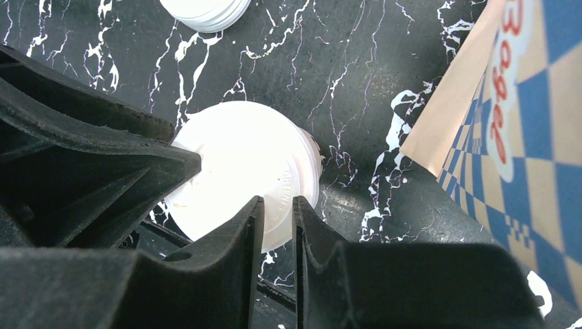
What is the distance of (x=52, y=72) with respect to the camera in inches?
4.62

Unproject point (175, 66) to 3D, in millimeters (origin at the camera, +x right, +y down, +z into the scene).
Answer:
(-117, -102, 299)

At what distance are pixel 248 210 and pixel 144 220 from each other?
26.1cm

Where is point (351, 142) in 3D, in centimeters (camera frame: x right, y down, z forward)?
(5.2, -2.2, 26.0)

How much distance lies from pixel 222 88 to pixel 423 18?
0.18 metres

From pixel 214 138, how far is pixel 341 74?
0.14 meters

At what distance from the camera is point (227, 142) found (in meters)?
0.16

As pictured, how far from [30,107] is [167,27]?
257mm

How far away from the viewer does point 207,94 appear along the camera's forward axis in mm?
293

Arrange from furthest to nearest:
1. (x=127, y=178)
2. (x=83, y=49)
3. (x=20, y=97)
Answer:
(x=83, y=49) > (x=127, y=178) > (x=20, y=97)

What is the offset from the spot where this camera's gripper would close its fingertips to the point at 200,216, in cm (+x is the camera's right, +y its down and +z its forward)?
(-4.2, 0.9, 1.3)

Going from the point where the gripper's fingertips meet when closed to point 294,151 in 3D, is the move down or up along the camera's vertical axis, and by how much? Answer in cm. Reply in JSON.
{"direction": "up", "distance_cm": 2.6}

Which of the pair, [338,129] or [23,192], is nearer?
[23,192]

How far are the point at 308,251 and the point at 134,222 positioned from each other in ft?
0.31

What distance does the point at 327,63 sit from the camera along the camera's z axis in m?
0.26

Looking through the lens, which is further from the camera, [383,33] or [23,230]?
[383,33]

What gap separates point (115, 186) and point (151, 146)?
0.02m

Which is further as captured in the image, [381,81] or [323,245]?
[381,81]

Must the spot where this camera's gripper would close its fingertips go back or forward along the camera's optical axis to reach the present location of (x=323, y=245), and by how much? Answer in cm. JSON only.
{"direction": "back", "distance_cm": 6.5}

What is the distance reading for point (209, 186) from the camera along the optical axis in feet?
0.53

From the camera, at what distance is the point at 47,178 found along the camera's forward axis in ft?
0.32

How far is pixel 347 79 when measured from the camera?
0.25m

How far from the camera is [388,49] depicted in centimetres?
24.3

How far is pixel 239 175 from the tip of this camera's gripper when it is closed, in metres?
0.03

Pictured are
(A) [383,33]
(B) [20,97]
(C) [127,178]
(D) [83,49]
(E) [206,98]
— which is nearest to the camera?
(B) [20,97]

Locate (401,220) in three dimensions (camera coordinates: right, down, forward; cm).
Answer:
(9.5, 4.6, 25.6)

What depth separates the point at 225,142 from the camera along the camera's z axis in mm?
160
